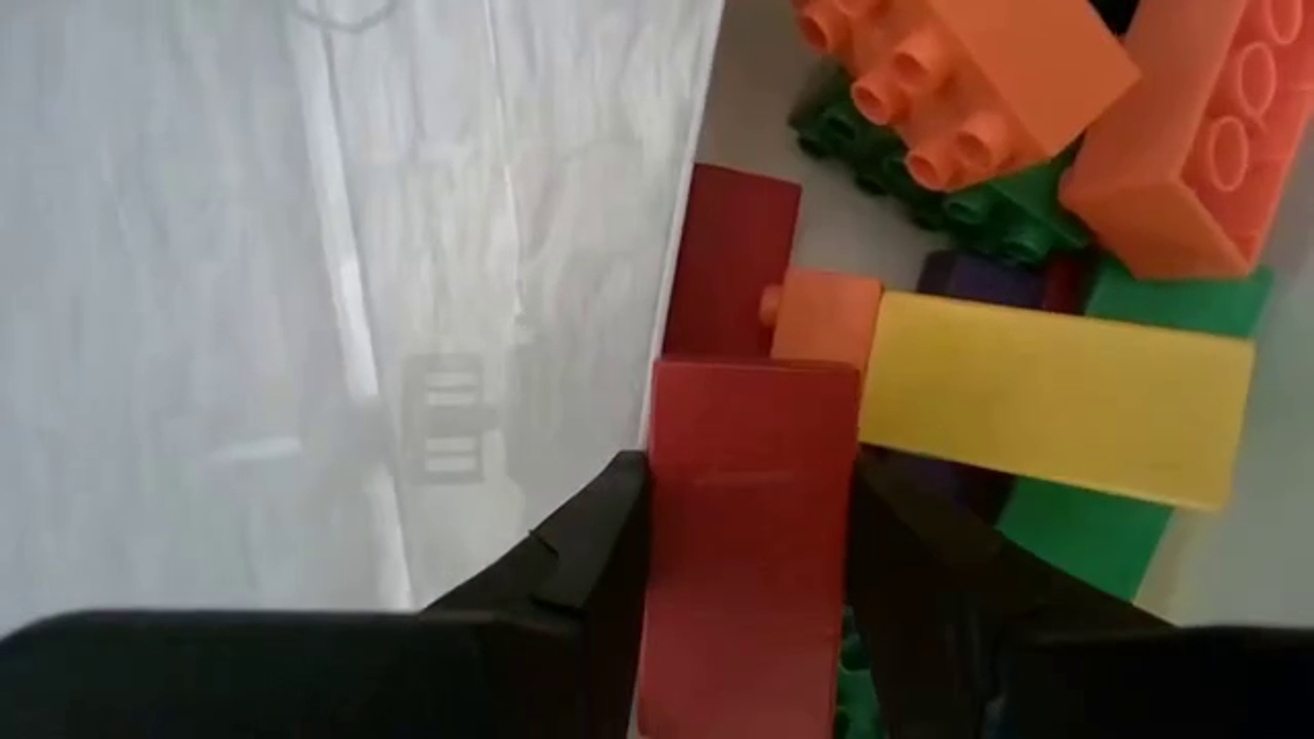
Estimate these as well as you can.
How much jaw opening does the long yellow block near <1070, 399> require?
2.8 centimeters
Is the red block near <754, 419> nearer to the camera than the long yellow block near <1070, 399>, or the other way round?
The red block
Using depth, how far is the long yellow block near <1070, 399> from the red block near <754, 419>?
6.3 centimeters
